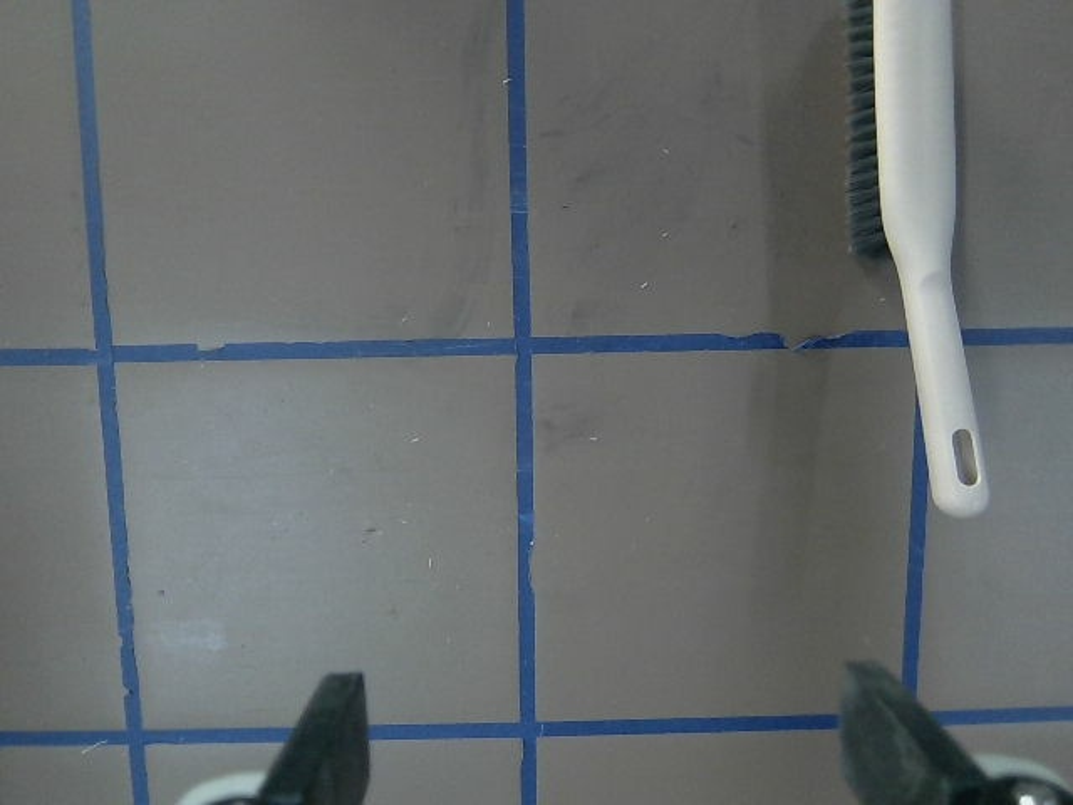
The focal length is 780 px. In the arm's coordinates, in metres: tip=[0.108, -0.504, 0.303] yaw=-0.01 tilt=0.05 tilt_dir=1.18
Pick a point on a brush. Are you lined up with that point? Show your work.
Brush: at (899, 183)
Spot straight below the gripper: (555, 474)
Error right in the image ≈ 0.173 m
Error up in the image ≈ 0.151 m
Image right, in the arm's axes = (cos(yaw), sin(yaw)) = (cos(-0.01), sin(-0.01)) = (1.000, -0.010)
Image up, in the arm's axes = (-sin(yaw), cos(yaw)) = (0.010, 1.000)
Move = error right × image right + error up × image up = 0.173 × (1.000, -0.010) + 0.151 × (0.010, 1.000) = (0.175, 0.149) m
Target = tip + move = (0.108, -0.504) + (0.175, 0.149) = (0.283, -0.355) m
Distance to move = √(0.175² + 0.149²) = 0.230 m
Lined up (within 0.02 m)? 0.230 ≥ 0.02, so no
